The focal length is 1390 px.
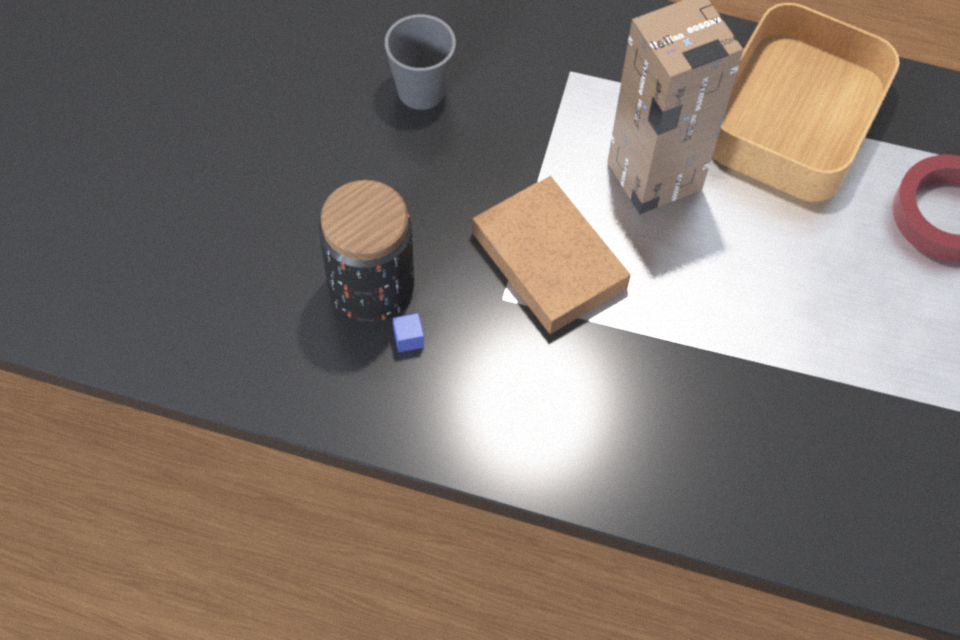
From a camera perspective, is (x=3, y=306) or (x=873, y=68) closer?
(x=3, y=306)

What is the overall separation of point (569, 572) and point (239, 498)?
49.3 centimetres

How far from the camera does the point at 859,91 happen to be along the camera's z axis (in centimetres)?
142.7

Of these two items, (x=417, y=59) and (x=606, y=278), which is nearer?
(x=606, y=278)

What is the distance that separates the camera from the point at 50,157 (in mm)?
1375

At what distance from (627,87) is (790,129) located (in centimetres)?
23.0

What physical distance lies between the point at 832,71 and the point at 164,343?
2.386ft

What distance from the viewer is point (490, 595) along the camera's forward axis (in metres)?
1.982

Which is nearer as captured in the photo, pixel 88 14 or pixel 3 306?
pixel 3 306

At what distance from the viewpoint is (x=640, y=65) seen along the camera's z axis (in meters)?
1.214

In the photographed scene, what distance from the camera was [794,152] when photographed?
1.391m

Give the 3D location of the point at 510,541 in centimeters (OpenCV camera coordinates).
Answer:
(4.4, 32.1, 202.0)

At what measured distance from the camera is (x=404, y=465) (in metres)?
1.231

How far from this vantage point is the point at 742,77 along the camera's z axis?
1.433m

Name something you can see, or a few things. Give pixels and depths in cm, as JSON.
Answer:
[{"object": "jar", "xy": [367, 250], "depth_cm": 118.6}, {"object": "box", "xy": [550, 254], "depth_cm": 130.2}]

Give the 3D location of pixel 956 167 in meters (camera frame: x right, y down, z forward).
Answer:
(0.465, -0.149, 1.361)

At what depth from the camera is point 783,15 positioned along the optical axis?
4.698ft

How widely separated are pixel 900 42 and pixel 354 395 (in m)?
1.573
